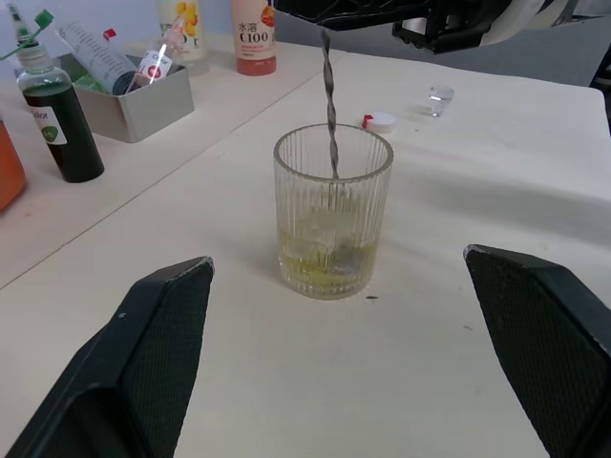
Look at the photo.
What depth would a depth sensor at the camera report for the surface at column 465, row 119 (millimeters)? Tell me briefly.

That's 465 millimeters.

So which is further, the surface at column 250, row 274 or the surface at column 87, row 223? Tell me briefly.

That's the surface at column 87, row 223.

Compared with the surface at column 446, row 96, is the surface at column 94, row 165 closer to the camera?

Yes

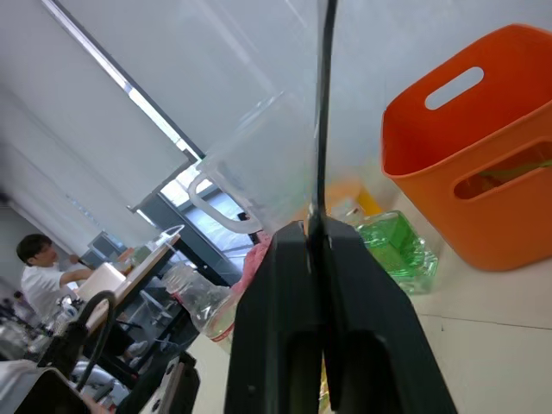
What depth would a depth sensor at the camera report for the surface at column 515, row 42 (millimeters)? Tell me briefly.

That's 388 millimeters.

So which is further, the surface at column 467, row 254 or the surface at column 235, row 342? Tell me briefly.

That's the surface at column 467, row 254.

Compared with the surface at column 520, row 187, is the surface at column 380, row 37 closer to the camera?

No

